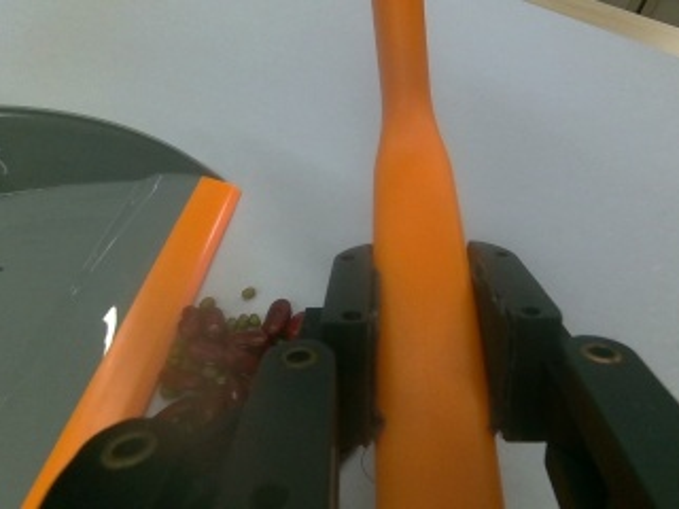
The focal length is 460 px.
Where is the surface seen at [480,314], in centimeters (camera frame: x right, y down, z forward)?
(2.7, 1.2, 8.7)

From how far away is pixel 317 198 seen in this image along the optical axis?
7.99 inches

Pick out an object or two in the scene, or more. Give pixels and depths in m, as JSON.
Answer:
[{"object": "beans", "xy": [217, 346], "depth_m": 0.157}]

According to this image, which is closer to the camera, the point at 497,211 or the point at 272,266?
the point at 272,266

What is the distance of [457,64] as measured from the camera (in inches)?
10.77

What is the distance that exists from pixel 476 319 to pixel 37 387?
0.139 metres

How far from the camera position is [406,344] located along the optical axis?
83 mm

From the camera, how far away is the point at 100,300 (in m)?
0.170

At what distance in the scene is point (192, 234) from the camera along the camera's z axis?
18.4 cm

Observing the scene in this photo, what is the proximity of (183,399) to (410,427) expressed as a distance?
0.095 m

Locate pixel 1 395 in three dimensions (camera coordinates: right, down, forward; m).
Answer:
(-0.103, 0.043, 0.150)

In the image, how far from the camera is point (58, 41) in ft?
0.902

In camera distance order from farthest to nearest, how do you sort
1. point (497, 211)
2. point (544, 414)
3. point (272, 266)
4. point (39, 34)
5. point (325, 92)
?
point (39, 34) > point (325, 92) > point (497, 211) > point (272, 266) > point (544, 414)

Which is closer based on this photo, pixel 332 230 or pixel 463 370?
pixel 463 370

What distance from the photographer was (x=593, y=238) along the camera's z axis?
0.192 m

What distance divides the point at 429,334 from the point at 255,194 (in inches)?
5.42

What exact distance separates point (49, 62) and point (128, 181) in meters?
0.113

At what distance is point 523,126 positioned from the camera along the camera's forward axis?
239 mm
